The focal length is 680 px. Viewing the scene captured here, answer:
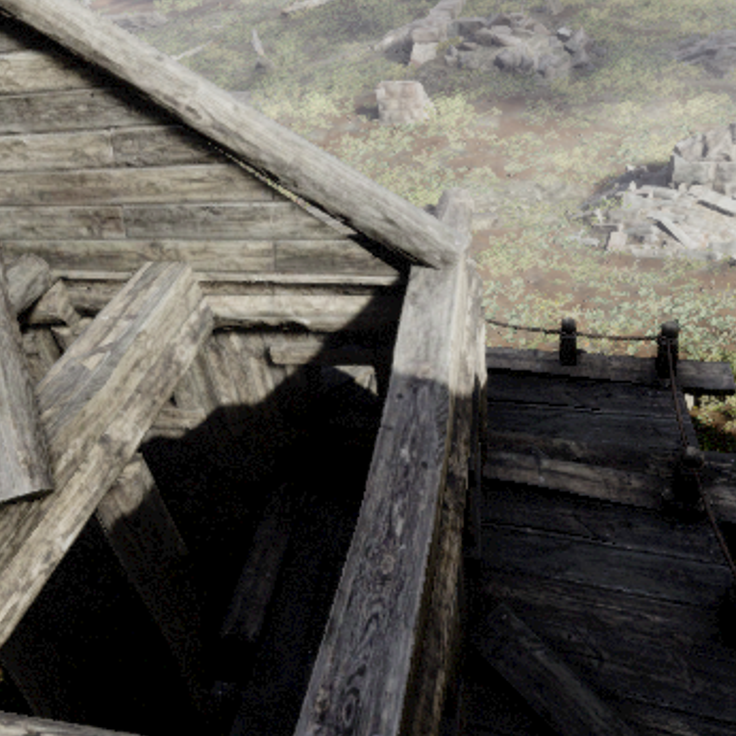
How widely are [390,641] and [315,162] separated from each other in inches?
145

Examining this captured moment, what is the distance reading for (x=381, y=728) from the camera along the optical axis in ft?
9.26

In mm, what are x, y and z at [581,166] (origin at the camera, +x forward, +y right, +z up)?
(17913, 5158, 5102)

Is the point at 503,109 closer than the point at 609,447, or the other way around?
the point at 609,447

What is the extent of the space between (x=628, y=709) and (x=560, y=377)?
14.5ft

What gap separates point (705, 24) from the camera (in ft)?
79.5

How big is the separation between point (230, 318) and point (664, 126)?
56.2ft

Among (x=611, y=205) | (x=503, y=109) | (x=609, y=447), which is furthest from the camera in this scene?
(x=503, y=109)

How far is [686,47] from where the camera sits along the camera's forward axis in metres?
23.2

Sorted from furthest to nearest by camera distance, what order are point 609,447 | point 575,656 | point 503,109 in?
1. point 503,109
2. point 609,447
3. point 575,656

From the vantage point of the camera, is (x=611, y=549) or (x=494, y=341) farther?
(x=494, y=341)

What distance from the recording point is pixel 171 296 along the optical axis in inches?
232

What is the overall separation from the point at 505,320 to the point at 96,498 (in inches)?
411

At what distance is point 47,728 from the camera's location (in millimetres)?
2737

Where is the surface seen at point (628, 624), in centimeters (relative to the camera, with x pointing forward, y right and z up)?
(671, 223, -224)

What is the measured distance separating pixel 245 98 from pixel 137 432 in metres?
22.2

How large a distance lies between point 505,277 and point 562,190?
13.0 ft

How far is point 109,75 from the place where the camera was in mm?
5141

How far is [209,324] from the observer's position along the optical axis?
6.52 metres

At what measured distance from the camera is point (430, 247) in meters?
5.65

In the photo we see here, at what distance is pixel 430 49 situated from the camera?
23398 mm

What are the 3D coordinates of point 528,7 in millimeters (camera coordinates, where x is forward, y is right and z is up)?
(26135, 5810, 13597)

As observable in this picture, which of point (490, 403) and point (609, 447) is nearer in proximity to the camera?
point (609, 447)
